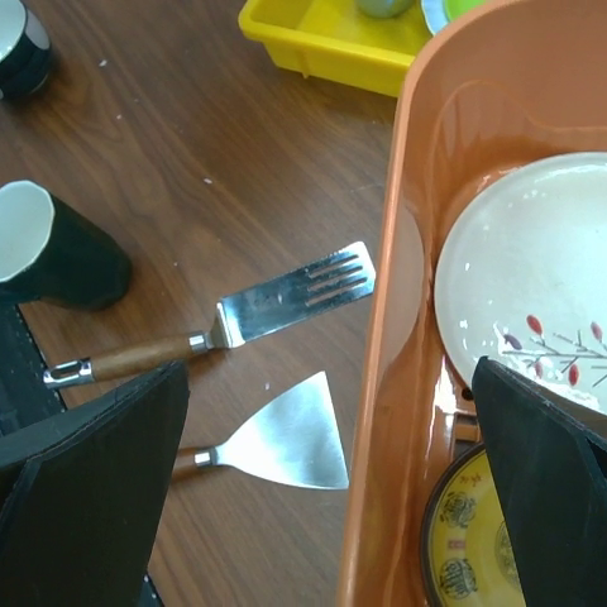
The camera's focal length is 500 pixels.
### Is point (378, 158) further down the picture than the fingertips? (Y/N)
N.

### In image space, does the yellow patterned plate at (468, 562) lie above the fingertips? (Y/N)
N.

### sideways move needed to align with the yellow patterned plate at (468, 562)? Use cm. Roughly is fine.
I'd say 8 cm right.

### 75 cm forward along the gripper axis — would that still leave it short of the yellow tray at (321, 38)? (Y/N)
N.

